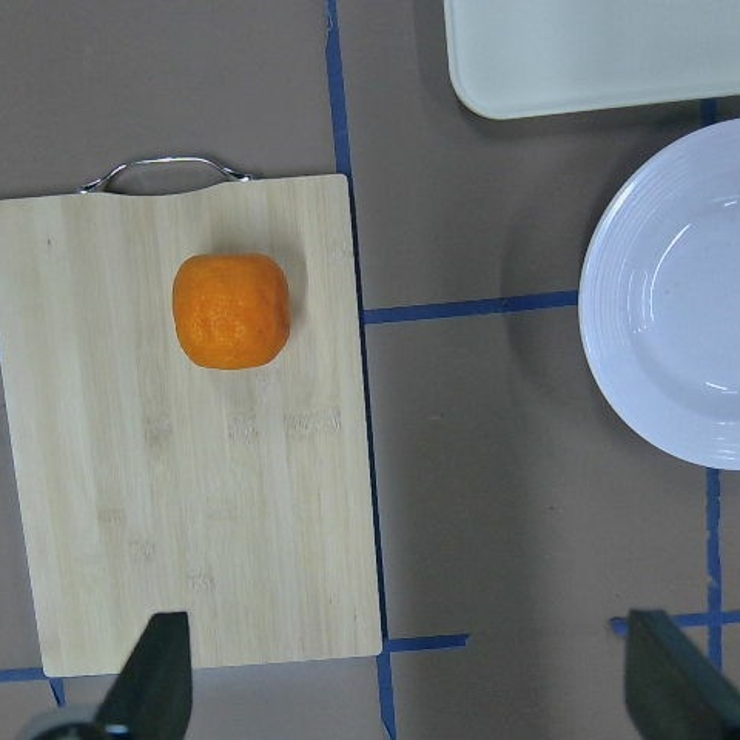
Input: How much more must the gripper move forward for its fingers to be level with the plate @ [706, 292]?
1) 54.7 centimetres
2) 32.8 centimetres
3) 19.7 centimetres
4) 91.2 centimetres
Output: 2
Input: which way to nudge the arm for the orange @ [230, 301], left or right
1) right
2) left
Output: 2
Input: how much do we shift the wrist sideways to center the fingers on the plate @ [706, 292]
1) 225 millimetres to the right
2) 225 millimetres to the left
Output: 1
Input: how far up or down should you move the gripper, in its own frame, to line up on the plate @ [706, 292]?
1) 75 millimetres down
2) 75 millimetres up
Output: 2
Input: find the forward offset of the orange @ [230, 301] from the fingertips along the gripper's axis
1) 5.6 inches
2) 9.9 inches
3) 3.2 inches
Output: 2
